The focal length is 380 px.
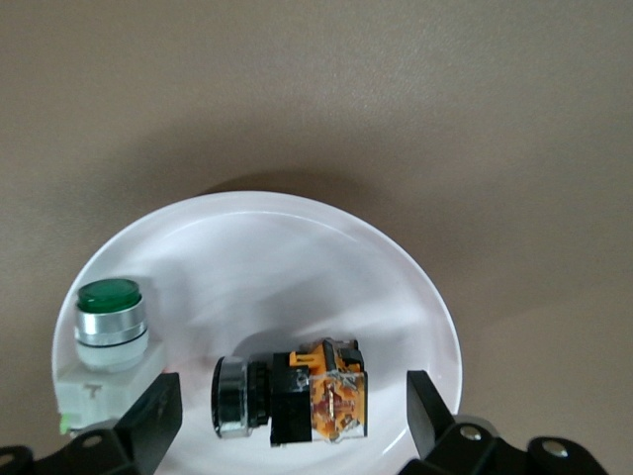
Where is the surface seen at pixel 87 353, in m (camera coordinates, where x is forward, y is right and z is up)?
(0.156, -0.095, -0.047)

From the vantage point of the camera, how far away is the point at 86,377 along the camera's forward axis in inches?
6.17

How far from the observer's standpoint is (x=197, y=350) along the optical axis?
191 millimetres

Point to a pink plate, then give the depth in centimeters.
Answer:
(278, 257), 17.6 centimeters

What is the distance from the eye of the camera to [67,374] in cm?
15.8

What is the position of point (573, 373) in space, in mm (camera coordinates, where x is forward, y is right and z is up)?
(197, 132, -70)

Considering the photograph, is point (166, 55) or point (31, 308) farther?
point (31, 308)

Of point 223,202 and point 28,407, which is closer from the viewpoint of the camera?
point 223,202

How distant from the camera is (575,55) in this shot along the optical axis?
0.516ft

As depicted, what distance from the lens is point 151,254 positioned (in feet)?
0.565

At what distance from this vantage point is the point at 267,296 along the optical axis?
18.3 centimetres

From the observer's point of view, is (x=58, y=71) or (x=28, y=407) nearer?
(x=58, y=71)

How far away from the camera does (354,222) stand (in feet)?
0.534

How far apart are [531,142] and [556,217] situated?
0.121 ft

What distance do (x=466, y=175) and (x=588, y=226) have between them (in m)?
0.064

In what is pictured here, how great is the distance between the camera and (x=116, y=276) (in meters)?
0.169

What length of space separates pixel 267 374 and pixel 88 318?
0.079 m

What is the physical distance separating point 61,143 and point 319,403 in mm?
160

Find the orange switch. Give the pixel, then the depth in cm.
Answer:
(298, 401), 16.7 cm
